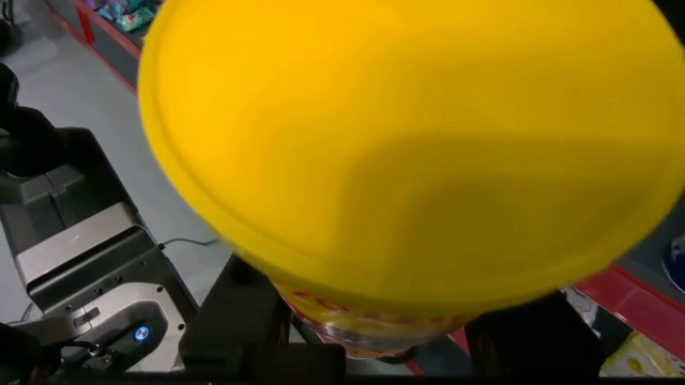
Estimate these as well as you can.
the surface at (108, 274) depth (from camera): 44.2cm
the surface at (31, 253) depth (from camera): 43.3cm
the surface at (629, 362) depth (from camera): 59.3cm
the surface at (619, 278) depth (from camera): 28.9cm
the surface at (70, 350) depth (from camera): 39.1cm
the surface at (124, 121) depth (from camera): 164.9cm
